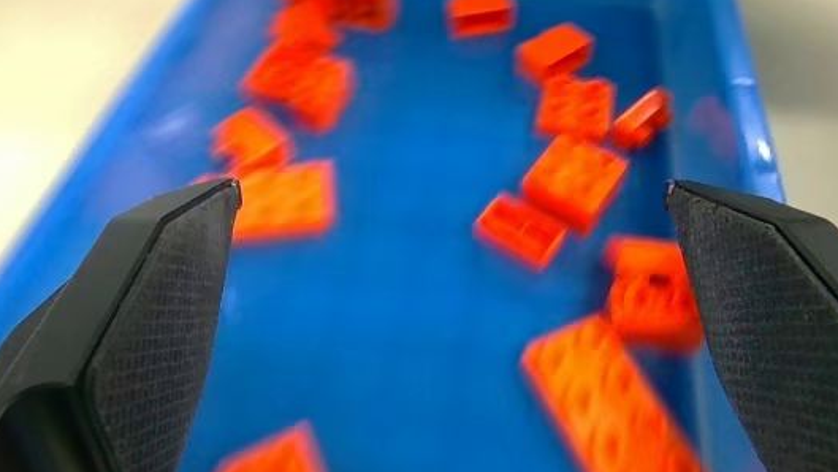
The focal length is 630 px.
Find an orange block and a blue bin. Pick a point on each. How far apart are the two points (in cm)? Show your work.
Orange block: pixel (640, 464), depth: about 17.9 cm
Blue bin: pixel (384, 330), depth: about 22.4 cm
Gap in the image plane: about 8.0 cm
Depth gap = 22.4 - 17.9 = 4.5 cm
Distance = sqrt(gap in the image plane^2 + depth gap^2) = sqrt(8.0^2 + 4.5^2) = 9.2 cm
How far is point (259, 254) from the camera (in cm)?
24.8
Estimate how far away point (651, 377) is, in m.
0.204
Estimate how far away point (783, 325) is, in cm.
7.1
